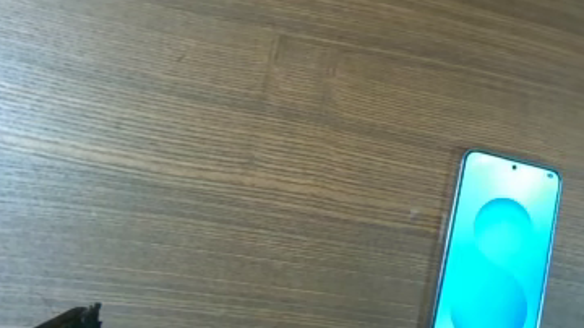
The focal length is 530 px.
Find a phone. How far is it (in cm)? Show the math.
Pixel: (485, 317)
Edge pixels: (442, 265), (544, 282)
Apparent size = √((544 − 442)² + (282 − 265)²) = 103 px
Physical size ≈ 6.8 cm
Depth = focal length × physical size / apparent size = 530 × 6.8 / 103 = 35.0 cm
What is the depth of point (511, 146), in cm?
35.0
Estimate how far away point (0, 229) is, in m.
0.278
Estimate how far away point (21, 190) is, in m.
0.283
